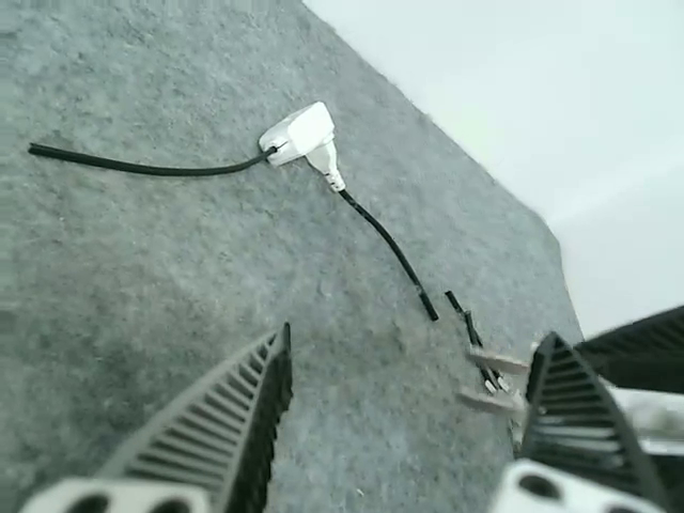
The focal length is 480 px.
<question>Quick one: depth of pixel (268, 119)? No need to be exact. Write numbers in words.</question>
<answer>twelve inches</answer>
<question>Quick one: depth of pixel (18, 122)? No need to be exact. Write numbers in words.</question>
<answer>seven inches</answer>
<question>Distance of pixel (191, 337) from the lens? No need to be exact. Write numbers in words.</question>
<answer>eight inches</answer>
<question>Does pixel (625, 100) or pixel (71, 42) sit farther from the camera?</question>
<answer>pixel (625, 100)</answer>
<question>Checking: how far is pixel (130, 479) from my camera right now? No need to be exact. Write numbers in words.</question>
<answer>three inches</answer>
